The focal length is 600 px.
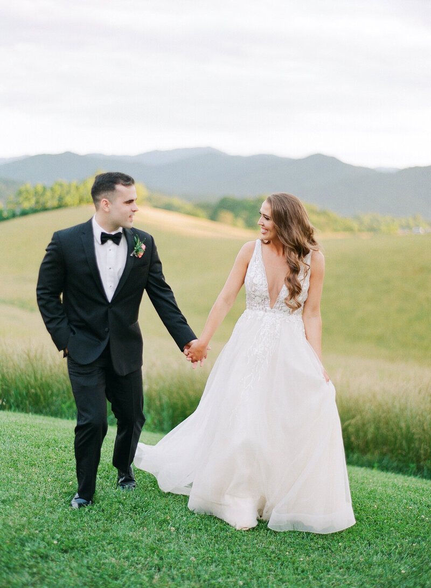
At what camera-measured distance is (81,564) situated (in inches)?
138

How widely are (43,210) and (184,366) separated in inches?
1506

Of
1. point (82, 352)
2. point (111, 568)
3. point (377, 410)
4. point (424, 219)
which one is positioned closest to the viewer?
point (111, 568)

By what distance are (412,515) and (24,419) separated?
414cm

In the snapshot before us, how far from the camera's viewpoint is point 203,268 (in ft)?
91.5

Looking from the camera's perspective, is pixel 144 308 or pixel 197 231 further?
pixel 197 231

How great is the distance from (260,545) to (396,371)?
7.48 meters

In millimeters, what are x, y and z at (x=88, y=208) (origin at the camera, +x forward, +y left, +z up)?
(40188, 8485, 5747)

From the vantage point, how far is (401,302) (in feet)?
68.1

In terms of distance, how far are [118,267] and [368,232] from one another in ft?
165

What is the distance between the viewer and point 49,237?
32375 mm

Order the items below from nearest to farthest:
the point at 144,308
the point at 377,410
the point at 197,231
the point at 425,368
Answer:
1. the point at 377,410
2. the point at 425,368
3. the point at 144,308
4. the point at 197,231

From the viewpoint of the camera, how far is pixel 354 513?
4.78m

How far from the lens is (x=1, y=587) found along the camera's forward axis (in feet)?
10.4

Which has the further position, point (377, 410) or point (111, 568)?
point (377, 410)

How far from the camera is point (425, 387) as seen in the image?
838cm

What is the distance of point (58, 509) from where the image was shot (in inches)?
164

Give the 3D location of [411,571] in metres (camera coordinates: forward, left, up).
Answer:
(3.77, -1.23, -1.74)

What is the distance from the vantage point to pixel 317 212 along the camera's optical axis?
58562mm

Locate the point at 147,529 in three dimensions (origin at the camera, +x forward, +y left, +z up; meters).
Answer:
(4.06, 0.46, -1.59)

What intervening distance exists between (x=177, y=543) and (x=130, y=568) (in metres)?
0.43

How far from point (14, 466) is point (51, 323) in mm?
1450

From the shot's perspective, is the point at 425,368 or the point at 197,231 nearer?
the point at 425,368
